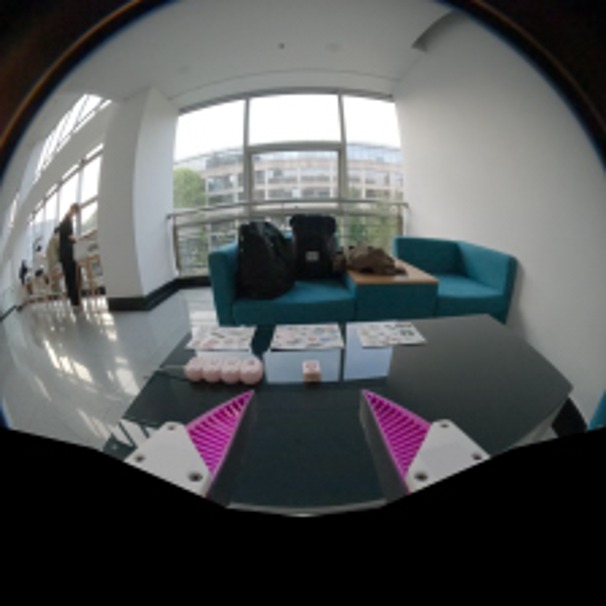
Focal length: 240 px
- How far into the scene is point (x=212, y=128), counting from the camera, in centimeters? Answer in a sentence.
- The distance from the camera to point (x=212, y=128) is 256.0cm.
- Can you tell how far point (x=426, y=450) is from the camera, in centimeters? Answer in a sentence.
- Seen from the camera, point (x=426, y=450) lies at a depth of 7.4cm.
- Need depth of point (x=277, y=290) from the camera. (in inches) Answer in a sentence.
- The camera is separated from point (x=277, y=290) by 46.5in.
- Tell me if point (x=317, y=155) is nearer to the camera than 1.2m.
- no
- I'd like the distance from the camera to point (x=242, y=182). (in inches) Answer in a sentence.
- The estimated depth of point (x=242, y=182) from the camera is 113.7in.
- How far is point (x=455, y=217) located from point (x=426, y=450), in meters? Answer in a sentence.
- The distance separating point (x=455, y=217) and point (x=426, y=450) is roughly 2.338m.
